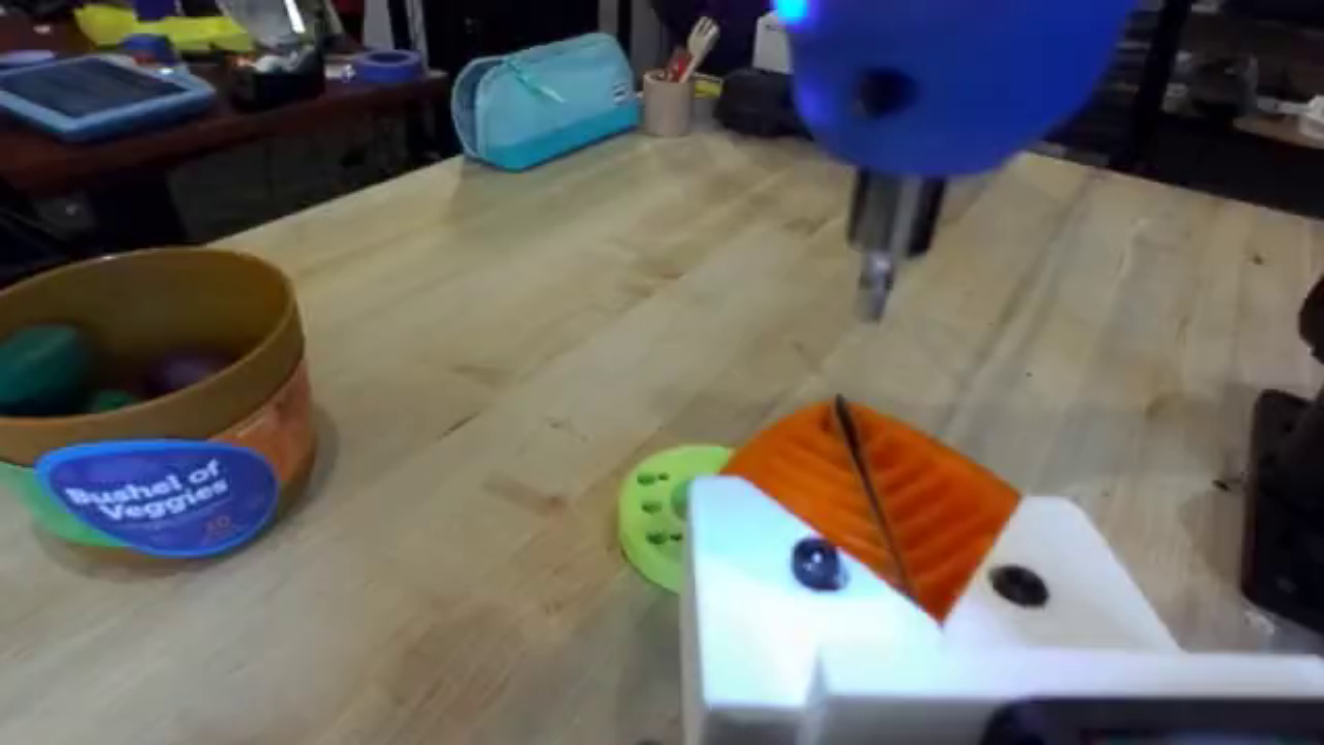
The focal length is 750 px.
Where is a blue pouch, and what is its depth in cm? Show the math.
Location: (551, 94)
Endpoints: (531, 48), (556, 155)
Size in the image = √((556 − 531)² + (155 − 48)²) = 110 px
Physical size ≈ 10.7 cm
Depth = focal length × physical size / size in the image = 750 × 10.7 / 110 = 73.0 cm
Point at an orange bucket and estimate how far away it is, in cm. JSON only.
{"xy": [154, 404], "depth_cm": 29.3}
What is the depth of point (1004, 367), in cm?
52.0
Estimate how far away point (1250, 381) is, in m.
0.52
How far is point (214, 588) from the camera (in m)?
0.35
